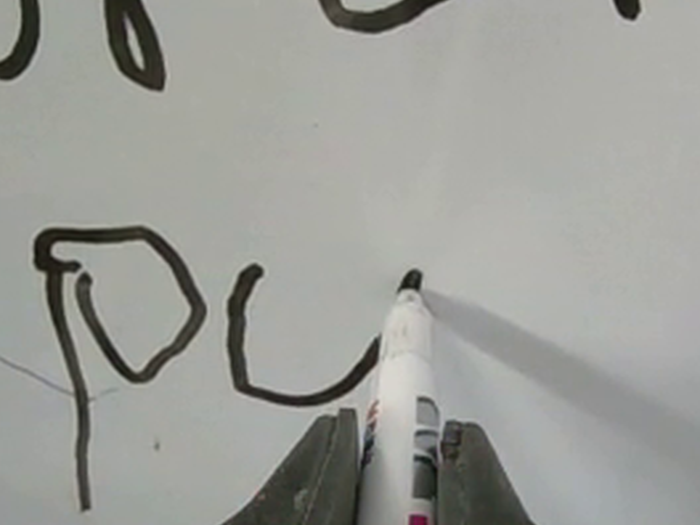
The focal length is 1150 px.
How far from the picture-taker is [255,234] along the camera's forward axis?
0.644 ft

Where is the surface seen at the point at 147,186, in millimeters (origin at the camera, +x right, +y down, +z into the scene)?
(-33, -12, 194)

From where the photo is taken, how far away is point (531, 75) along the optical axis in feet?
0.554

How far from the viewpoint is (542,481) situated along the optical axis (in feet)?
0.728

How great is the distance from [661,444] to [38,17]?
0.131 m

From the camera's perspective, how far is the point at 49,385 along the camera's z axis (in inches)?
8.96

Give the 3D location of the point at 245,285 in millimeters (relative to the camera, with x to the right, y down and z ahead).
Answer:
(-18, 4, 204)

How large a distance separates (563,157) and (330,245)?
0.043 meters

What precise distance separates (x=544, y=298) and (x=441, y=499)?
0.087 metres

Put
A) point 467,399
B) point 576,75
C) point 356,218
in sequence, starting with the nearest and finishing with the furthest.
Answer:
point 576,75 < point 356,218 < point 467,399

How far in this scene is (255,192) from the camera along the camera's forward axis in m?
0.190

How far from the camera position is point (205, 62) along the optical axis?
0.177m

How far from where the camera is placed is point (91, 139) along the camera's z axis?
18.9cm

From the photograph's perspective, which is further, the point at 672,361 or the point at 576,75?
the point at 672,361

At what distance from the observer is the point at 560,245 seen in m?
0.187

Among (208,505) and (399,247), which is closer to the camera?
(399,247)

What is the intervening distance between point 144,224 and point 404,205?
45 mm

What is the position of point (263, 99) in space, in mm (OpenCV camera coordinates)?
(-13, -25, 179)

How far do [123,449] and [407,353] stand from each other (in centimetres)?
9.4

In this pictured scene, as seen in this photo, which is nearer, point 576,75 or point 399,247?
point 576,75

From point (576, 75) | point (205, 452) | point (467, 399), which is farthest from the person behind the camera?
point (205, 452)

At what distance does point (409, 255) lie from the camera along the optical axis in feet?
0.635

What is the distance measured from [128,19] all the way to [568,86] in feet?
0.216
